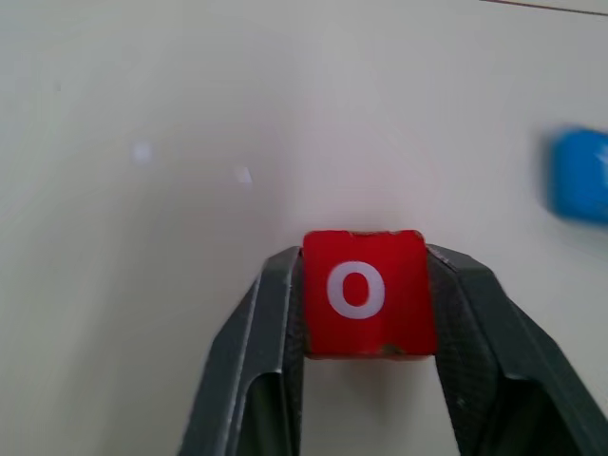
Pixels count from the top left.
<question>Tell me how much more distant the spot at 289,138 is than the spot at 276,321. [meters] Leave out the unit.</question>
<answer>0.05</answer>
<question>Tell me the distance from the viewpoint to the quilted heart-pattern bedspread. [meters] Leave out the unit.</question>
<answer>can't see any quilted heart-pattern bedspread</answer>
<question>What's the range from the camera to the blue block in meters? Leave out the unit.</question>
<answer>0.11</answer>
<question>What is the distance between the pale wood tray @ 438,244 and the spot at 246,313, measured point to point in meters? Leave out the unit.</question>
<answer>pale wood tray not found</answer>
